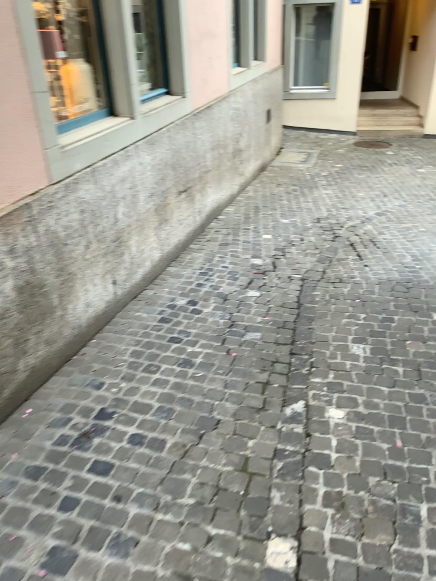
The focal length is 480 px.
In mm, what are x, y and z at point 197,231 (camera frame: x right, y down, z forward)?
(-190, -515, 4699)

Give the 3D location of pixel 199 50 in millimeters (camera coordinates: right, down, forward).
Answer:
(-152, -2068, 4242)

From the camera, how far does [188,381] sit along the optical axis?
258 cm

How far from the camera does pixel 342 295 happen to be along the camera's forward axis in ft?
11.7

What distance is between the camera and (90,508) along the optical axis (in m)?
1.81

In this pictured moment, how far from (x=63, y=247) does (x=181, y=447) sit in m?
1.24

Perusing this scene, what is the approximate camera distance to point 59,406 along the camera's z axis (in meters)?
2.35

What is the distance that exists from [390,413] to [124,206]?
2.08 meters

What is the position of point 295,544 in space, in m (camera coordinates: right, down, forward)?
(0.27, 0.92, 1.69)

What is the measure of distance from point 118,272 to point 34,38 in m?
1.47

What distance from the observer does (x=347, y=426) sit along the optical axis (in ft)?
7.36

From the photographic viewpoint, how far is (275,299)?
3523 mm

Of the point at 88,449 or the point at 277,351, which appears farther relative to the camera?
the point at 277,351

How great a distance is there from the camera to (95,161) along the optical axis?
288cm

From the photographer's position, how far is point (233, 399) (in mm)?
2443

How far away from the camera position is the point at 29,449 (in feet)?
6.82

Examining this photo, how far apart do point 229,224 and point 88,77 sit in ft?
7.09

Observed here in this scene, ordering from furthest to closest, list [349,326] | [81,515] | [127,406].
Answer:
[349,326]
[127,406]
[81,515]

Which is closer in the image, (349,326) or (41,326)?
(41,326)

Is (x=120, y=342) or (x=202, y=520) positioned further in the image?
(x=120, y=342)

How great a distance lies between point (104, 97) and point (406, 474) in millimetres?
2874

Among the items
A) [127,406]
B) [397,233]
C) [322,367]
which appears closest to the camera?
[127,406]

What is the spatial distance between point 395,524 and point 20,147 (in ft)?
7.31
